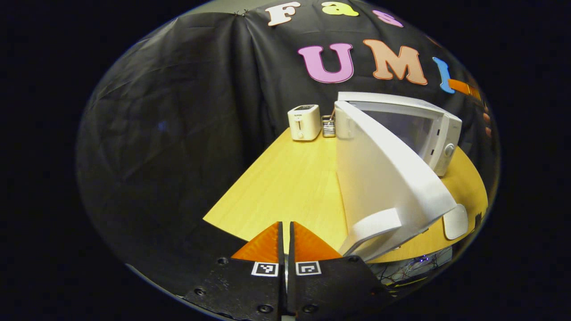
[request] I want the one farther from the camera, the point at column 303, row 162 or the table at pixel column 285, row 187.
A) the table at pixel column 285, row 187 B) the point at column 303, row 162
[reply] B
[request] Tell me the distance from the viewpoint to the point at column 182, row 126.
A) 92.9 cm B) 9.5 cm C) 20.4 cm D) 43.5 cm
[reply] D
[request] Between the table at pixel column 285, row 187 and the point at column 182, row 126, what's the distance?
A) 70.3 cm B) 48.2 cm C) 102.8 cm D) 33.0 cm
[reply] B
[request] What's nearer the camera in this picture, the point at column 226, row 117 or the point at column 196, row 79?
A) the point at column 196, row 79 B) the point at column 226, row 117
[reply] A
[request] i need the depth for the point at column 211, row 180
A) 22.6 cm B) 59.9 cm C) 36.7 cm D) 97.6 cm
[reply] B
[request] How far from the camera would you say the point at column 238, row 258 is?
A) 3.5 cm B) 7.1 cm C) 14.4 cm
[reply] B
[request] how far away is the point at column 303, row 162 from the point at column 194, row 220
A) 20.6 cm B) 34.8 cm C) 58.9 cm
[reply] C
